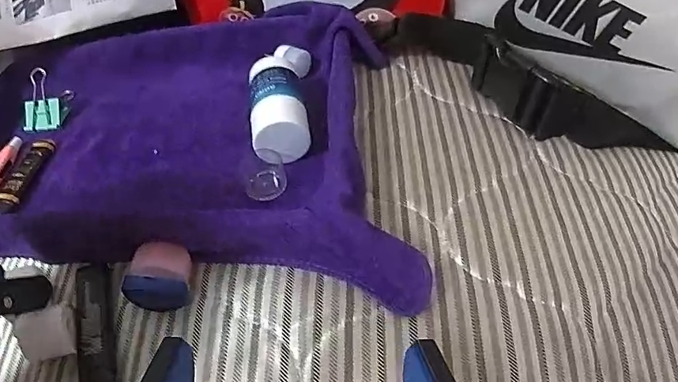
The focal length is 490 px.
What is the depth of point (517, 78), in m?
0.294
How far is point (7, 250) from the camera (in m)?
0.289
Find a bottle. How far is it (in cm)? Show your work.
Pixel: (277, 110)
Endpoints: (250, 112), (304, 107)
Size in the image = sqrt((304 - 250)**2 + (112 - 107)**2) = 54 px
True size ~ 3.3 cm
Depth = focal length * true size / size in the image = 490 * 3.3 / 54 = 29.9 cm
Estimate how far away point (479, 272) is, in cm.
24.7
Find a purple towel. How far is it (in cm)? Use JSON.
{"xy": [154, 149], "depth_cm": 33.6}
